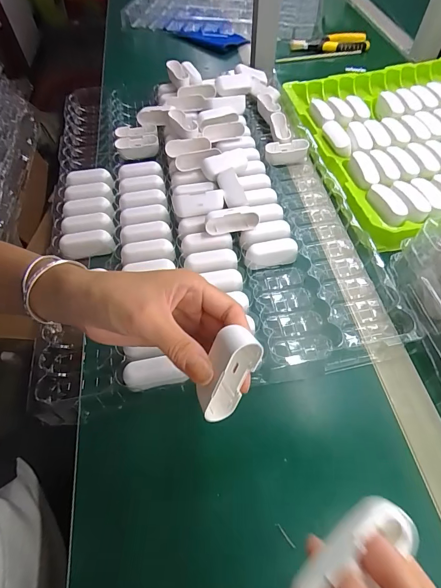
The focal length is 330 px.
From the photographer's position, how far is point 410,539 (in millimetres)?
150

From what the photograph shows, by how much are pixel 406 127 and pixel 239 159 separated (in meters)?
0.277

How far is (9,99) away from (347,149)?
41.02 inches

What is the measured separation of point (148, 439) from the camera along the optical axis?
32.0cm

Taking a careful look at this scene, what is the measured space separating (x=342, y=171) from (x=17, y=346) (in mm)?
763

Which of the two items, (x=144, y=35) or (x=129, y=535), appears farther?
(x=144, y=35)

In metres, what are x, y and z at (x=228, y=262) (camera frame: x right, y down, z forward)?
(0.009, -0.038, 0.390)

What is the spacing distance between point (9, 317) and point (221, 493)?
2.124 ft

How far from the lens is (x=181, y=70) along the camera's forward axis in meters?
0.582

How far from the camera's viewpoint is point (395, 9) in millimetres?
906

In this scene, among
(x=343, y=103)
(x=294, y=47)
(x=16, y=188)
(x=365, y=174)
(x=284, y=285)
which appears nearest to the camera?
(x=284, y=285)

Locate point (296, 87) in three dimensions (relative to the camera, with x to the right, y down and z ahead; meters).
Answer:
(0.144, -0.389, 0.624)

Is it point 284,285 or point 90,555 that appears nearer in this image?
point 90,555

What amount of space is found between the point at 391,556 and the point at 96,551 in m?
0.242

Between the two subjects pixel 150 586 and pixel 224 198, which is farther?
pixel 224 198

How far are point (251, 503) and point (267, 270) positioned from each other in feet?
0.810

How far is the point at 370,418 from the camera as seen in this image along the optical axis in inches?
12.60

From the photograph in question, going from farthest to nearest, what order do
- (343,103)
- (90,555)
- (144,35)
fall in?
(144,35) → (343,103) → (90,555)

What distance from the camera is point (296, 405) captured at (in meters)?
0.328

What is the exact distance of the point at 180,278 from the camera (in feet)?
0.791

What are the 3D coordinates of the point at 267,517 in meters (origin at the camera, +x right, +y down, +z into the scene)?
(0.040, 0.192, 0.284)

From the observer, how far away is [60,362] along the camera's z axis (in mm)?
351

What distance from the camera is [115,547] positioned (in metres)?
0.277
